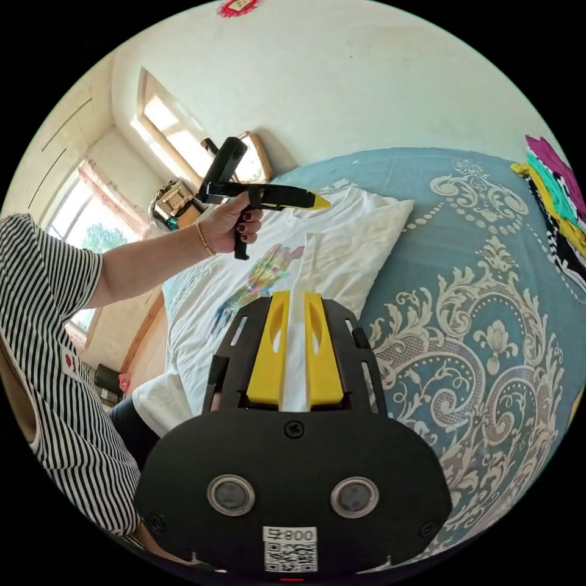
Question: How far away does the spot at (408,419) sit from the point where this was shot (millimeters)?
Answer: around 136 mm

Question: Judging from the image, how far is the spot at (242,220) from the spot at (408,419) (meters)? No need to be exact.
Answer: around 0.35 m

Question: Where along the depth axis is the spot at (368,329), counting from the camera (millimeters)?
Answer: around 223 mm

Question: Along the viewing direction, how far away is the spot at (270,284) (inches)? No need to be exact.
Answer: around 15 in

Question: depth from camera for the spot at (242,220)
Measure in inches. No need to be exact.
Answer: around 10 in

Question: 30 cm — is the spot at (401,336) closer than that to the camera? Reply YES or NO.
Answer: YES

